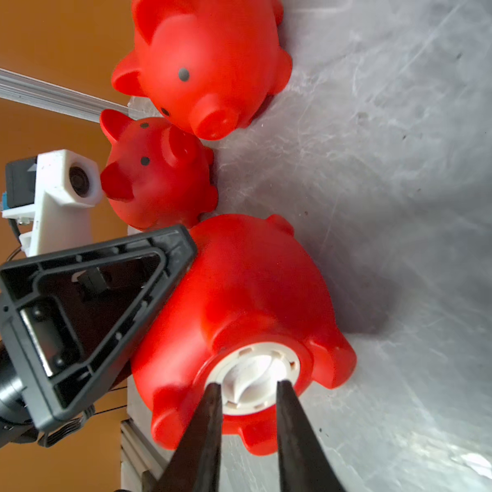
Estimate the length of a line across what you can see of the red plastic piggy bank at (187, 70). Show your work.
True span ≈ 12.4 cm
Opposite edges: (115, 70), (291, 70)
Span in pixels = 291 − 115 = 176 px
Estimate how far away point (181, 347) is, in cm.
11.4
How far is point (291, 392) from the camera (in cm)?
8.6
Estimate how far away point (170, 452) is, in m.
0.380
